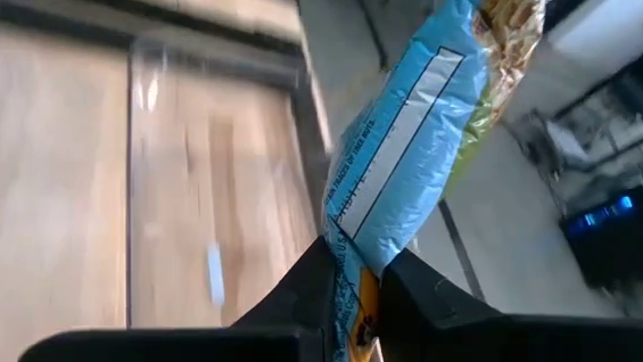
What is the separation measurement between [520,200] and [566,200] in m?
0.459

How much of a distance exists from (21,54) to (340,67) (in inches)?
73.95

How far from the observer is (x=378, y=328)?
3.37 inches

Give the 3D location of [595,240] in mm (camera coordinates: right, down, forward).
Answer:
(1580, 345, 2130)

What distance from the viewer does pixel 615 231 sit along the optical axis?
6.752ft

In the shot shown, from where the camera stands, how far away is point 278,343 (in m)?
0.034

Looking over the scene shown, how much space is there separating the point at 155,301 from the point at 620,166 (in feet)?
10.938

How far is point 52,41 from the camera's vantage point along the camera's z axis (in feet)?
1.037

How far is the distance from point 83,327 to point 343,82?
6.228 ft

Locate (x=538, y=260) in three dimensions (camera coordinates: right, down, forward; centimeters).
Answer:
(118.9, 43.4, 202.1)

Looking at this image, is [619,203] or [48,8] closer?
[48,8]

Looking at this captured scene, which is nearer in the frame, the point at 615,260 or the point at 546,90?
the point at 615,260

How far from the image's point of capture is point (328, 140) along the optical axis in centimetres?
37.8

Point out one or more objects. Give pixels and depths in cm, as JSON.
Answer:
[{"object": "blue granola bar", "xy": [417, 140], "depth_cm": 8.4}]

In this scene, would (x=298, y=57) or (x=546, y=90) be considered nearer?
(x=298, y=57)

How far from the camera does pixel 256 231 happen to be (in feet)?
1.018

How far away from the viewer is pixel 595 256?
210.7 centimetres

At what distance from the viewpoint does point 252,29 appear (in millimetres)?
453
